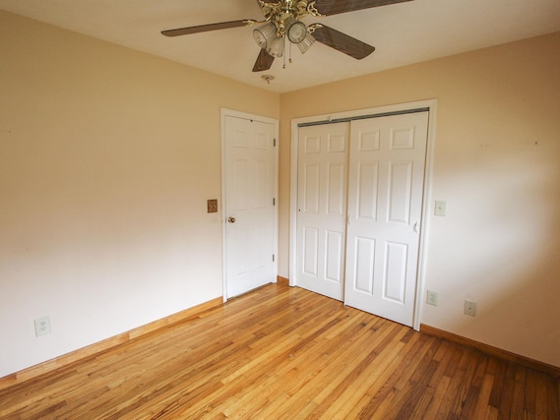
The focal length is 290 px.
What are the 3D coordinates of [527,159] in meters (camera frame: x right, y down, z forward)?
(1.74, -0.35, 2.03)

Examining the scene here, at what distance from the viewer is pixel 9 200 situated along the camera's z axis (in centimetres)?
181

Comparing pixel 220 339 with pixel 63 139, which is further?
pixel 220 339

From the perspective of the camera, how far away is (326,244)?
10.7ft

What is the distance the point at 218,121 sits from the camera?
9.41 feet

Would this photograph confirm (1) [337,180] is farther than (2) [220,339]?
Yes

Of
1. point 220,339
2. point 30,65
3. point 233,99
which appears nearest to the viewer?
point 30,65

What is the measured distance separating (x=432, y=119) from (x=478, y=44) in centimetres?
57

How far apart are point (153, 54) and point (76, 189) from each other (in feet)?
4.02

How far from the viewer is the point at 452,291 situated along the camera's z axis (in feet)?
7.91

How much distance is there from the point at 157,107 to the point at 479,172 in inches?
103

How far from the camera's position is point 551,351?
2.02 m

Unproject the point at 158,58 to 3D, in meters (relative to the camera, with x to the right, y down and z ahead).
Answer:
(-1.00, -1.25, 2.40)

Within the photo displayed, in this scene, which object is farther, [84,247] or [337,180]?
[337,180]

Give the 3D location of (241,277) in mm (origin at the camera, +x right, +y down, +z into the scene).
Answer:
(-437, 772, 3296)

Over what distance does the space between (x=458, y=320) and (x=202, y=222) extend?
2.41 metres

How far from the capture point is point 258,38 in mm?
1402

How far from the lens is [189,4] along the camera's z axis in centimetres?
163

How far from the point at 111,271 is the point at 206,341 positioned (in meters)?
0.94

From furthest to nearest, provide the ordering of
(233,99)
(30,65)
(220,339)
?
(233,99)
(220,339)
(30,65)

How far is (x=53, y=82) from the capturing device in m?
1.92

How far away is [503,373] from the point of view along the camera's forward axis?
2039mm

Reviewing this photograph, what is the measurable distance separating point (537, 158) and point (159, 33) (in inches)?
108
